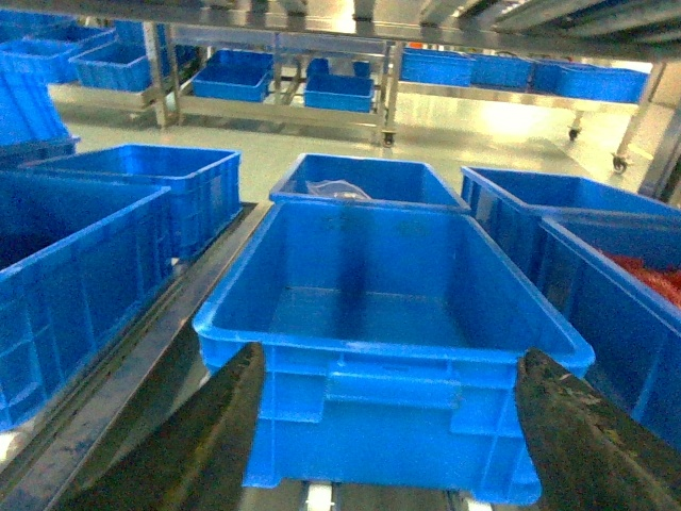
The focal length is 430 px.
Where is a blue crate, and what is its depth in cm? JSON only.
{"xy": [388, 309], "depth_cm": 71.7}
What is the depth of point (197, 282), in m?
0.697
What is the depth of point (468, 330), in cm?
62.9
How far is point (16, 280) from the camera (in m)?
0.396
